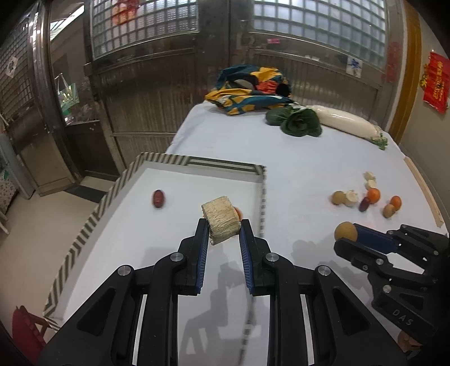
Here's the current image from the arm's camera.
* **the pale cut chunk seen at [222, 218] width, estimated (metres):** 0.020
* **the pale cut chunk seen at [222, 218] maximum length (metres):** 0.029
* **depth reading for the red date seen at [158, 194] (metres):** 0.248
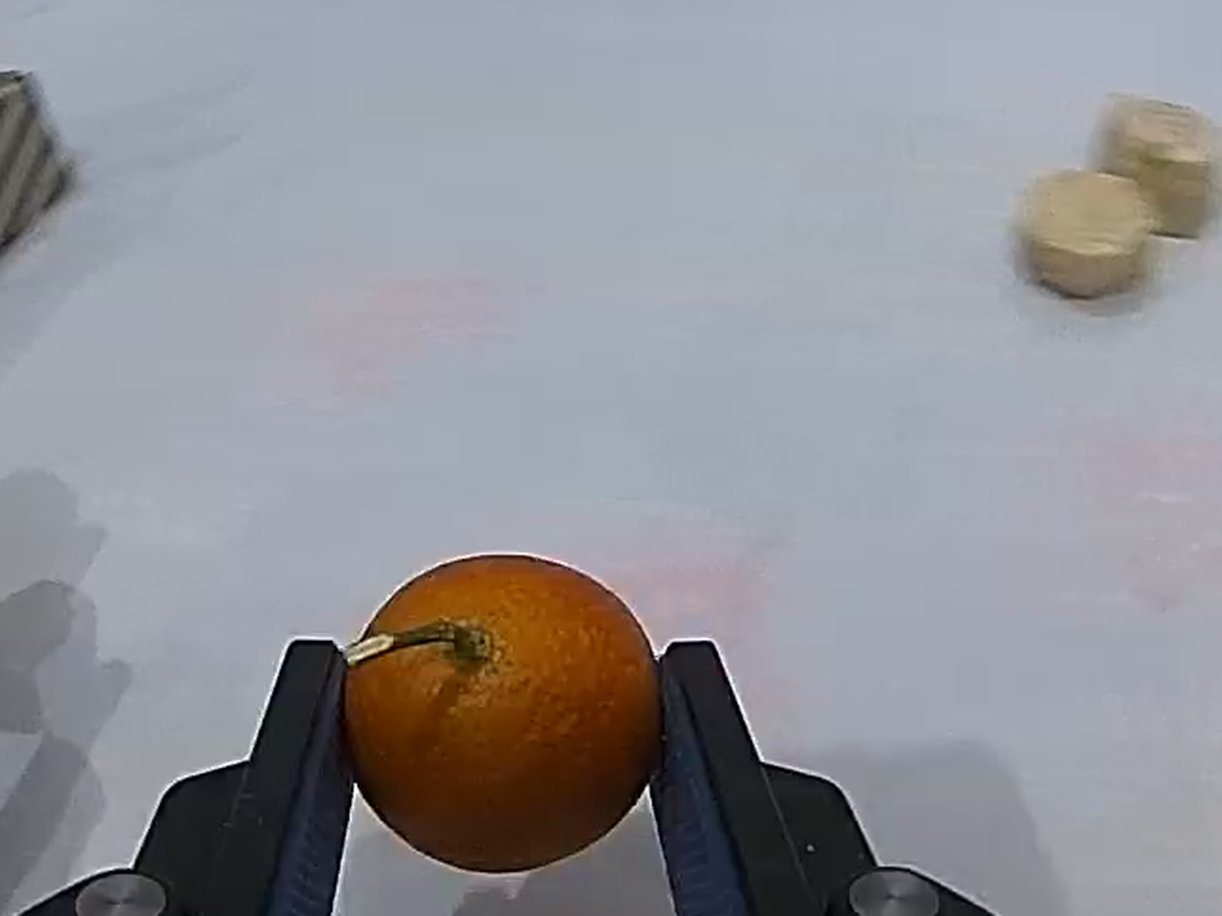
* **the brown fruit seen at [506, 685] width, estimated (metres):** 0.031
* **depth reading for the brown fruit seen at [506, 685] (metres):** 0.106
